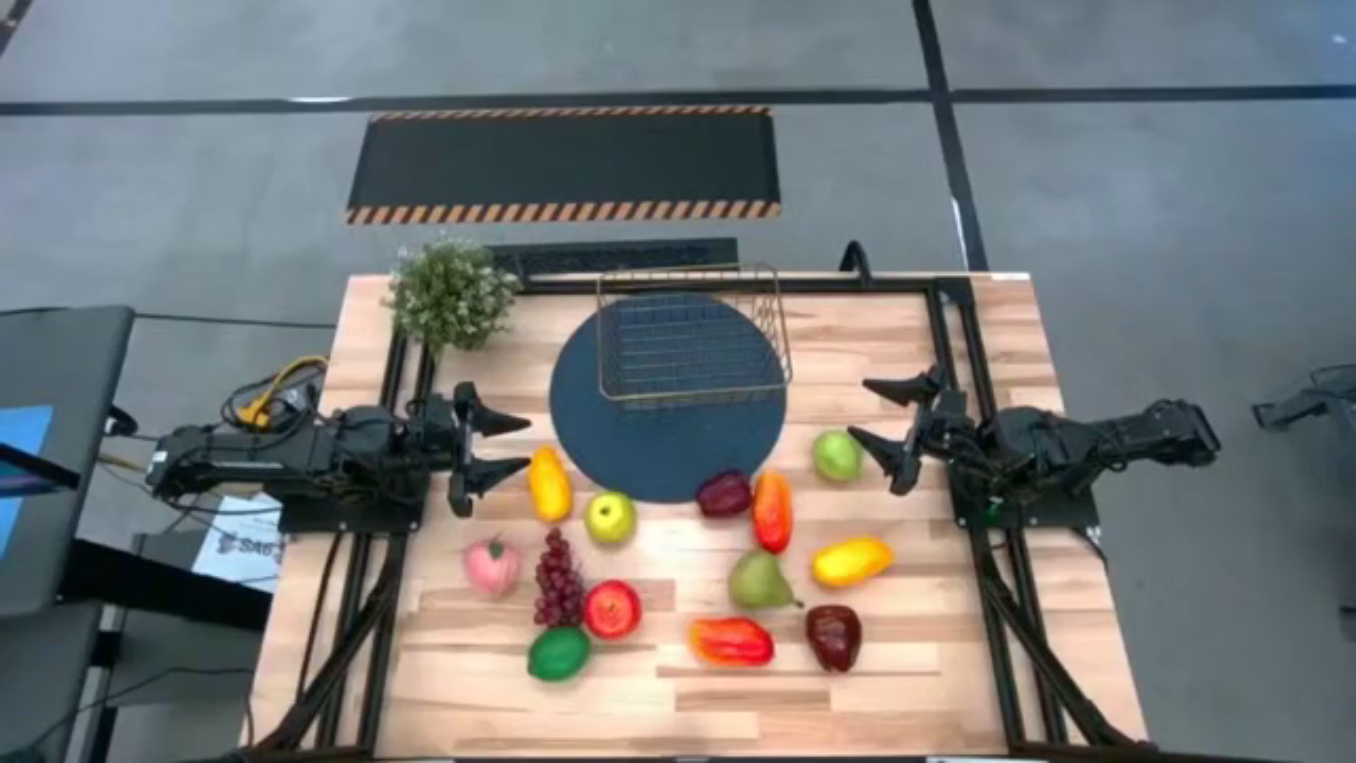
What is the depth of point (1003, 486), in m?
0.913
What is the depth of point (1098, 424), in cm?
86.5
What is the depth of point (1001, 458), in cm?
80.9
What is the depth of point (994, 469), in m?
0.843
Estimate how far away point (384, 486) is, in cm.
91.5
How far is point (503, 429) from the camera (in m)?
0.913
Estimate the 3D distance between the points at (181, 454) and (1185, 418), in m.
1.276
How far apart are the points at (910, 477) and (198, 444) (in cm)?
88.8
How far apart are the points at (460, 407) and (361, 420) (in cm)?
14.4
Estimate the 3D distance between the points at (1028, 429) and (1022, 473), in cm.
15.1
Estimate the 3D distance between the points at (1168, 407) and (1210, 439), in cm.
9.9
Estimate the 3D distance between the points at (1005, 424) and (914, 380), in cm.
14.0
